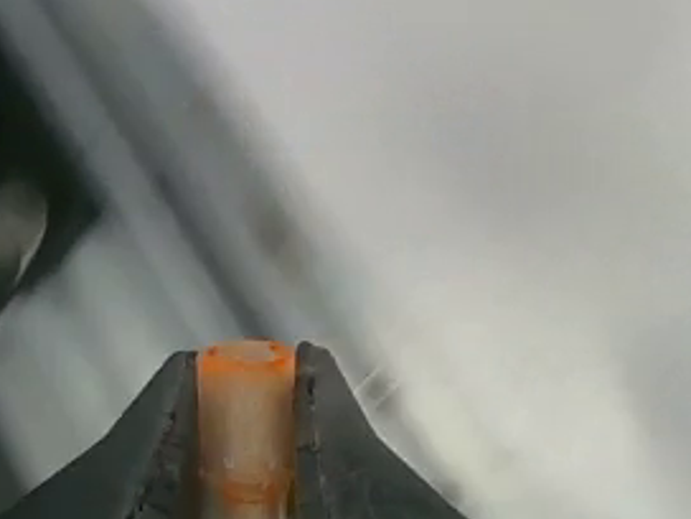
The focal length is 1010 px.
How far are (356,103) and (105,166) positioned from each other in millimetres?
94

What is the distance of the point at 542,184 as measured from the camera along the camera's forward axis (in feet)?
0.83

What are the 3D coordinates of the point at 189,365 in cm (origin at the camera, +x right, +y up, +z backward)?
(-2.1, -1.4, -13.3)

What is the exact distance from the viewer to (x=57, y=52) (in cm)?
34.0

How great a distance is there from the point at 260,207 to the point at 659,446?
12.7 cm

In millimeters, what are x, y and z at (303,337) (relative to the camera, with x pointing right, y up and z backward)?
(-12, -22, -283)

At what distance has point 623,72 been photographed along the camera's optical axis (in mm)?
245

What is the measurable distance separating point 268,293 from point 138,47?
9.6cm

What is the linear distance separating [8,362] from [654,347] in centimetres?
21.2

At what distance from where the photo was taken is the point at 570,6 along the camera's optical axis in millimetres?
253

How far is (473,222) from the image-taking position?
0.856 feet

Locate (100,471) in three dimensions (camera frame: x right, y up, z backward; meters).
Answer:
(-0.023, -0.020, -0.095)

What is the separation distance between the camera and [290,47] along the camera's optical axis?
0.961ft

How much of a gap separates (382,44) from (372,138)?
0.03m

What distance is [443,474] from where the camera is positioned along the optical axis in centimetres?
26.0

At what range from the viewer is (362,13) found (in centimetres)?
28.2

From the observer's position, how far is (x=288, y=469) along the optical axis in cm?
12.2

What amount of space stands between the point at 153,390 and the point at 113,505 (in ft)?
0.12
